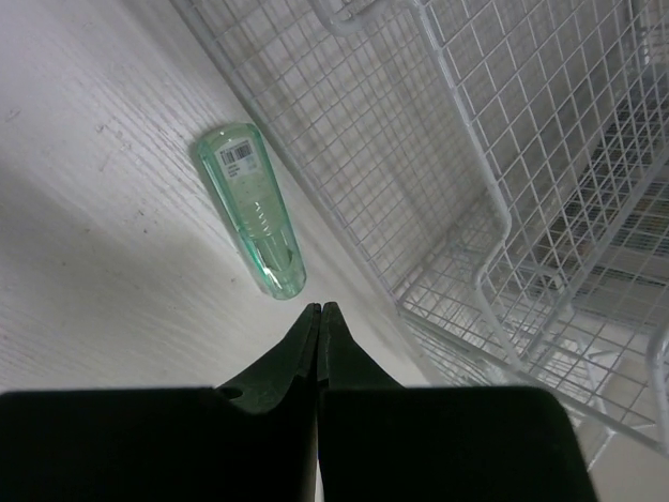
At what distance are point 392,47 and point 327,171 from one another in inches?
2.89

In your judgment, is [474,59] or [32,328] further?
[474,59]

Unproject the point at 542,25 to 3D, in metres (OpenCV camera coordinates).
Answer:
(0.135, -0.147, 0.273)

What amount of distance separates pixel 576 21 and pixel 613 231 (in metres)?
0.167

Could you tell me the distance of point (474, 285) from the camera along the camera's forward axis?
0.506ft

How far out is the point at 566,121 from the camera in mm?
314

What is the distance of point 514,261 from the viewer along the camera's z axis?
0.312 m

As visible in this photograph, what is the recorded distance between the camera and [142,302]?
18.0 centimetres

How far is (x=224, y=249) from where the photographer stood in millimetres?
194

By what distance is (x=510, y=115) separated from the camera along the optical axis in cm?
27.8

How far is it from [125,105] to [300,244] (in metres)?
0.097

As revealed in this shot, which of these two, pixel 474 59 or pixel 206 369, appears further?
pixel 474 59

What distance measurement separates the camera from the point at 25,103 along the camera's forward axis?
144mm

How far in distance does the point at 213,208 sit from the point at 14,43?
8.6 centimetres

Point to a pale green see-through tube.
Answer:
(251, 211)

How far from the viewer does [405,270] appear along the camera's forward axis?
0.848ft

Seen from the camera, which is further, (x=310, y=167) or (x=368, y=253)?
(x=368, y=253)

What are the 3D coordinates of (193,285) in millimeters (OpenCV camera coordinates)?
(-63, 15, 190)
